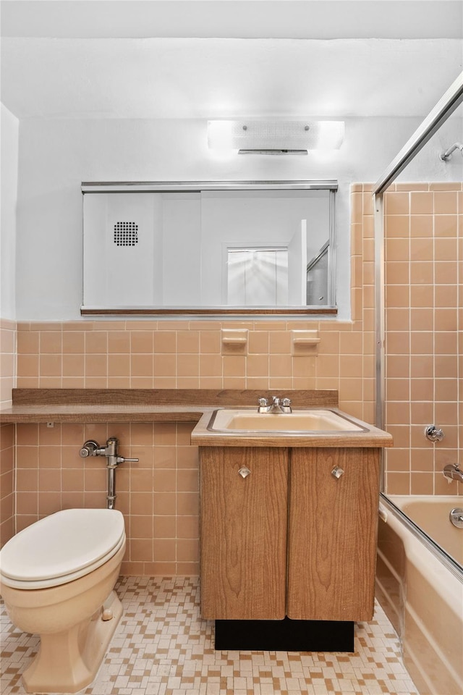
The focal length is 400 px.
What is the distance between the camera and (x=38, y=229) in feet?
6.37

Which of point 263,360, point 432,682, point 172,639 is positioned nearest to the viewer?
point 432,682

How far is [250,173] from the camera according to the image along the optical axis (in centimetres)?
192

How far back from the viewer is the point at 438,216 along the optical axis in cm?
160

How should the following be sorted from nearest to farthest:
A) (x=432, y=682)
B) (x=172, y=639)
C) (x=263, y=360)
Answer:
(x=432, y=682)
(x=172, y=639)
(x=263, y=360)

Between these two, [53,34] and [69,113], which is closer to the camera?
[53,34]

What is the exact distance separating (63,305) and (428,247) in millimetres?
1666

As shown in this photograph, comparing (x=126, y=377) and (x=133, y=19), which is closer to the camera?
(x=133, y=19)

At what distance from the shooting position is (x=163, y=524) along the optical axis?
1872 mm

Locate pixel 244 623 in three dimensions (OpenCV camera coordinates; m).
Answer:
(0.05, 0.97, 1.40)

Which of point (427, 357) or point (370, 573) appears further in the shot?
point (427, 357)

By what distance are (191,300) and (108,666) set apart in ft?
4.64

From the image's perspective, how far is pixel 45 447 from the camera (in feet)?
6.23

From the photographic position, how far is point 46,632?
1.15 meters

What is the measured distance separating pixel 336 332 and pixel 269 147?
922 millimetres

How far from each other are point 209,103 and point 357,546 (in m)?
1.93

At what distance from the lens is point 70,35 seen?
151 cm

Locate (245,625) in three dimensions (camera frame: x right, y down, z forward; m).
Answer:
(0.05, 0.97, 1.40)

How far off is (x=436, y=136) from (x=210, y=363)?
1287 mm

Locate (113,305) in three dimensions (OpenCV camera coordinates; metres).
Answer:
(-0.56, -0.20, 1.90)

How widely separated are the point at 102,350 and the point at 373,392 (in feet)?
4.30

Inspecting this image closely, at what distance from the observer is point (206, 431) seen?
131cm

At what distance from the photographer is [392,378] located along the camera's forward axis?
1.81 metres
